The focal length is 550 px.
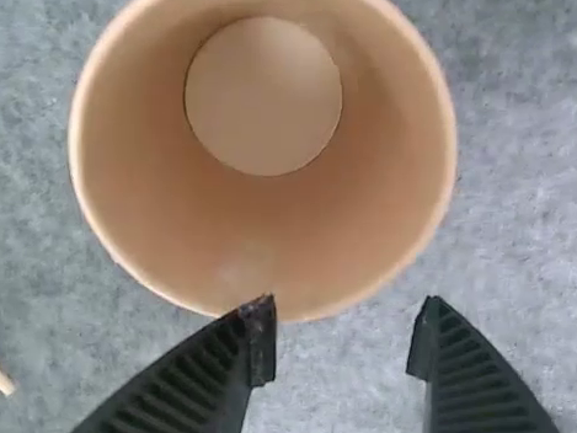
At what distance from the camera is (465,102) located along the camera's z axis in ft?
0.634

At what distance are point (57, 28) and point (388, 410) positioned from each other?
7.56 inches

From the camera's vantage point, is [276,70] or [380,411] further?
[380,411]

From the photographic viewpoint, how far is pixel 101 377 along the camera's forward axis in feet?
0.734

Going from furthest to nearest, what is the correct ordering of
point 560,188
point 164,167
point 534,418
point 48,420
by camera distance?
point 48,420 → point 560,188 → point 164,167 → point 534,418

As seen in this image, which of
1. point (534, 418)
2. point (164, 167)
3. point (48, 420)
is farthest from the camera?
point (48, 420)

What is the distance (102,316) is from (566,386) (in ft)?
0.642

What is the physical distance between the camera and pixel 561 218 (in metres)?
0.209

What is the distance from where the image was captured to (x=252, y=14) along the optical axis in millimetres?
174

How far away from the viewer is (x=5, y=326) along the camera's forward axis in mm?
215

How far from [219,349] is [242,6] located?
10.0 centimetres

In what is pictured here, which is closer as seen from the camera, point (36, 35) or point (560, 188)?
point (36, 35)

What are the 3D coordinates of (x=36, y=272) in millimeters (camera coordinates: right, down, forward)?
(-92, 21, 208)

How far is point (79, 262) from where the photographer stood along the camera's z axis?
20.8cm

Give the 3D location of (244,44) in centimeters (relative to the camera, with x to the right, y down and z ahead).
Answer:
(-1.4, -5.6, 18.3)

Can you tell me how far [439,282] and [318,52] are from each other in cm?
10.0

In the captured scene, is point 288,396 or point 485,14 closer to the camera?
point 485,14

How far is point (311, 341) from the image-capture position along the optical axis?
0.223 meters

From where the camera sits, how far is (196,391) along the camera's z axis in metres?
0.097

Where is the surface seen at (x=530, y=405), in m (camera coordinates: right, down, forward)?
(0.041, 0.032, 0.093)

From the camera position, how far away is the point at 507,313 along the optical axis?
0.729 feet

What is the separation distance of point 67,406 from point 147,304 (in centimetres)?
5.7

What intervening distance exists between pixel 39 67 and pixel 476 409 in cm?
16.6
